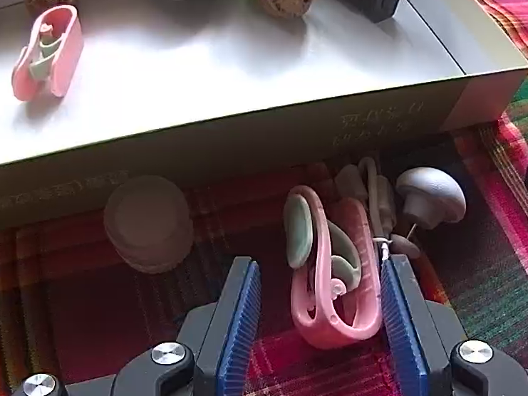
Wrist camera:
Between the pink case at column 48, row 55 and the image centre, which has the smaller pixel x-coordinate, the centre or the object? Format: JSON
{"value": "the object"}
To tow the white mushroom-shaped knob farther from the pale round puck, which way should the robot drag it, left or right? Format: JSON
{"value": "right"}
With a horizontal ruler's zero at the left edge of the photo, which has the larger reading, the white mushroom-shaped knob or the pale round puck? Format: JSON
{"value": "the white mushroom-shaped knob"}
